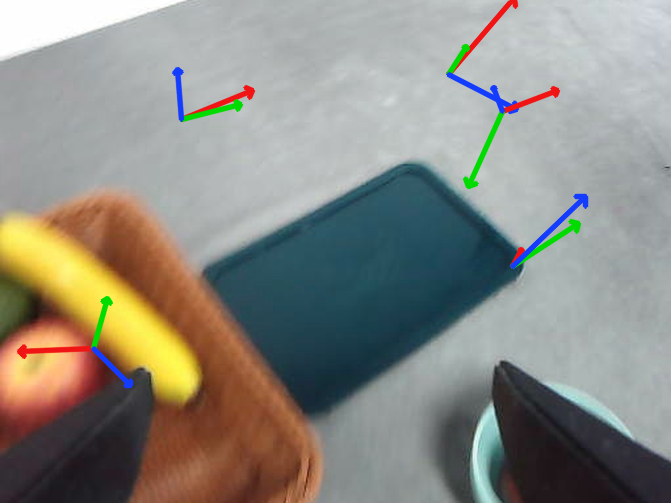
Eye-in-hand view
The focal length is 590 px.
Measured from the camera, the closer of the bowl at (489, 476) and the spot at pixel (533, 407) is the spot at pixel (533, 407).
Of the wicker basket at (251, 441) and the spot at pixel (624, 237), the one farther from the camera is the spot at pixel (624, 237).
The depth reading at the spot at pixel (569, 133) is 676 mm.
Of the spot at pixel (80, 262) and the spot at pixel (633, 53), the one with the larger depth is the spot at pixel (633, 53).
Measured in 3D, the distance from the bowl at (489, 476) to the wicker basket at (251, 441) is 173 mm.
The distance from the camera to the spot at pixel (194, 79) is 657 mm.
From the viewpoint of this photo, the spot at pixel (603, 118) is 699 mm away.
